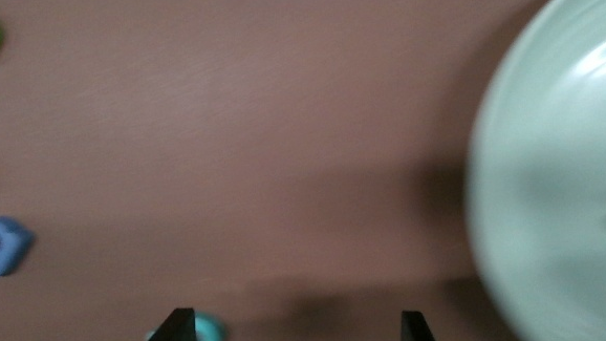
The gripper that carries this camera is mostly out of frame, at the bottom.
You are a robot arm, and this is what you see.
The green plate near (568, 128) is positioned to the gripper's right.
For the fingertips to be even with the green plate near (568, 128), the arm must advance 2cm.
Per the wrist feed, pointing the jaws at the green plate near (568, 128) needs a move up.
